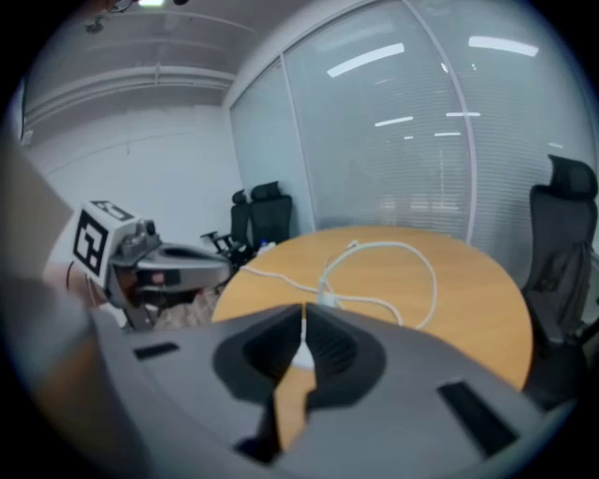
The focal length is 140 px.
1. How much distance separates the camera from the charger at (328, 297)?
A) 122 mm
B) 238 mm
B) 238 mm
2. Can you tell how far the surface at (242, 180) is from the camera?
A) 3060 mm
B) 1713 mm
B) 1713 mm
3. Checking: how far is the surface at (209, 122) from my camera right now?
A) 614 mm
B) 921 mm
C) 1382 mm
C) 1382 mm
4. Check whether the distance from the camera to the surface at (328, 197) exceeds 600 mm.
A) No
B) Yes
B) Yes
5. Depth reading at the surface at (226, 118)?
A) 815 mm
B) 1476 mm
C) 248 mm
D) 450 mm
B) 1476 mm
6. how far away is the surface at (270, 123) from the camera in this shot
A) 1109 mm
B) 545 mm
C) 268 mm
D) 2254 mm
A) 1109 mm
